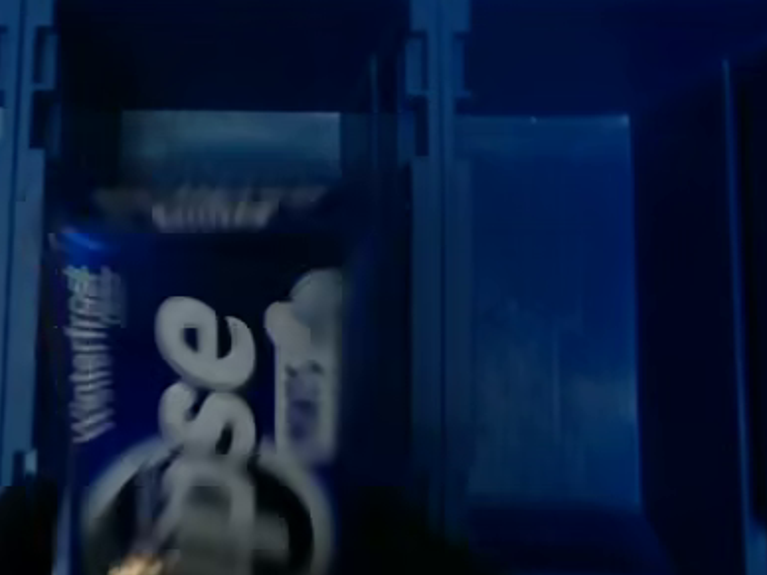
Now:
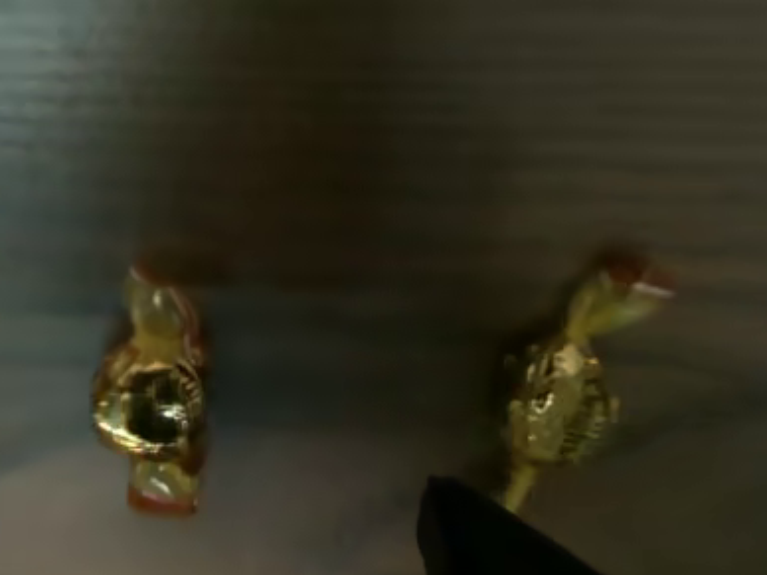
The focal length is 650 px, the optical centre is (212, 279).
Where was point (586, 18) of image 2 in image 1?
out of view
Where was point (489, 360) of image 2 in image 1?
out of view
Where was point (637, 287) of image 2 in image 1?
out of view
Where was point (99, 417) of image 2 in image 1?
out of view
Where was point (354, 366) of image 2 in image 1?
out of view
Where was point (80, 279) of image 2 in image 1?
out of view
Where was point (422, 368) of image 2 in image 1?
out of view
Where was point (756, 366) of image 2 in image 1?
out of view
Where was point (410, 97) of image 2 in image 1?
out of view
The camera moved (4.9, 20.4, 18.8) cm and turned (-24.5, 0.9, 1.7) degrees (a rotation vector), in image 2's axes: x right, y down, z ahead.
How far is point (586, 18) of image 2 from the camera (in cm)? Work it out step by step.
Same point in image 1: out of view, so can't triangulate
Depth by eye ≈ 10.8 cm
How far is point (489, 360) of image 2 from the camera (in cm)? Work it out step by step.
Same point in image 1: out of view, so can't triangulate
Depth by eye ≈ 12.8 cm
